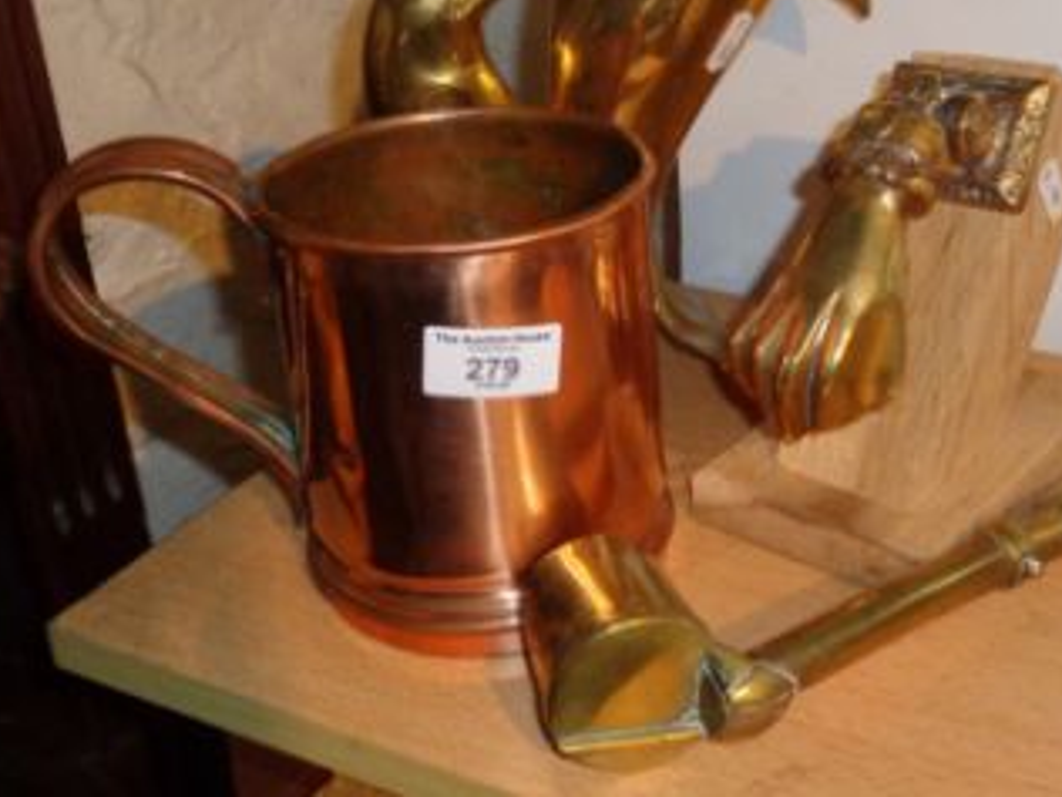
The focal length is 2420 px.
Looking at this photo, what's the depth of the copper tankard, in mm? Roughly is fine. 631 millimetres
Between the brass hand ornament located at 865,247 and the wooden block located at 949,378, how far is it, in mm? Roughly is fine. 50 millimetres
